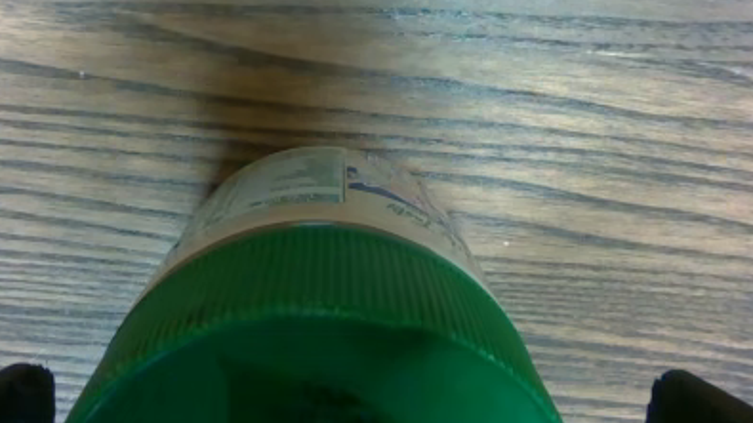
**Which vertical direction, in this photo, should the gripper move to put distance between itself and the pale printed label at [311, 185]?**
down

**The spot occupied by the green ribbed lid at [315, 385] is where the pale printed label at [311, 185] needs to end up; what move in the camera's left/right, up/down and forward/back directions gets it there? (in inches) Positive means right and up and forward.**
0.1, -0.9, -1.7

